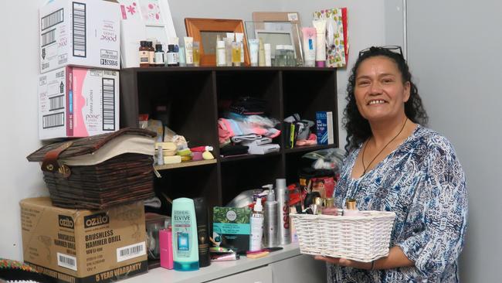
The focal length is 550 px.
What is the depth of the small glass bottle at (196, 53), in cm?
214.3
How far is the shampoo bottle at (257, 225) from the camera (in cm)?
200.4
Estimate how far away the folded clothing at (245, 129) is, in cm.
226.0
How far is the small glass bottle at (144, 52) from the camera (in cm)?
196.2
